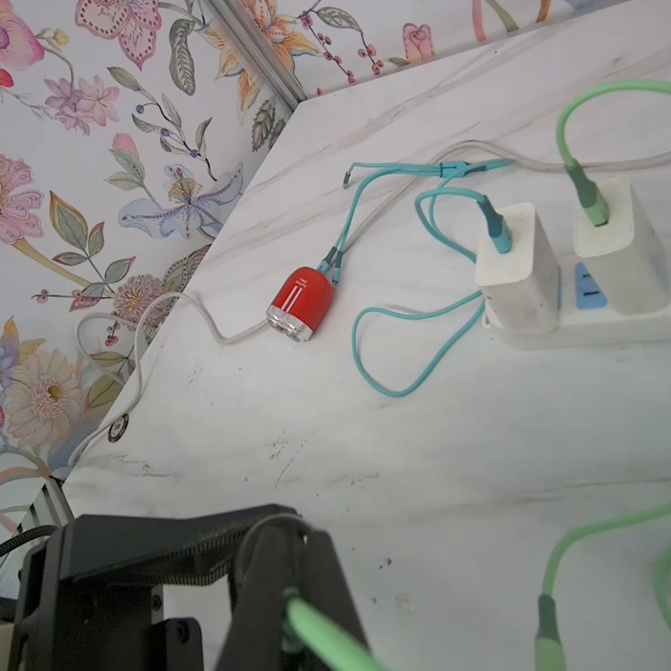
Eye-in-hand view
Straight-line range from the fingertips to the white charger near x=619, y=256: 21.5 cm.
